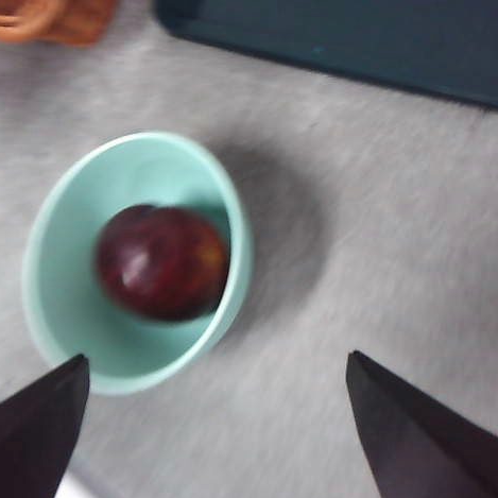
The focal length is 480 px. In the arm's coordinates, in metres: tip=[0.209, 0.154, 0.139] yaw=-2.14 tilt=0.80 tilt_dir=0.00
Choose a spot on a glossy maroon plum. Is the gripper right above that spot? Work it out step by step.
Glossy maroon plum: pixel (160, 257)
Going straight down, the gripper lands at: (340, 378)
Offset right in the image ≈ -0.065 m
Offset up in the image ≈ 0.052 m
Image right, in the arm's axes = (cos(yaw), sin(yaw)) = (cos(-2.14), sin(-2.14)) = (-0.539, -0.842)
Image up, in the arm's axes = (-sin(yaw), cos(yaw)) = (0.842, -0.539)
Move = offset right × image right + offset up × image up = -0.065 × (-0.539, -0.842) + 0.052 × (0.842, -0.539) = (0.079, 0.027) m
Goal = tip + move = (0.209, 0.154) + (0.079, 0.027) = (0.288, 0.181) m
Distance to move = √(0.079² + 0.027²) = 0.083 m
Lined up (within 0.02 m)? 0.083 ≥ 0.02, so no
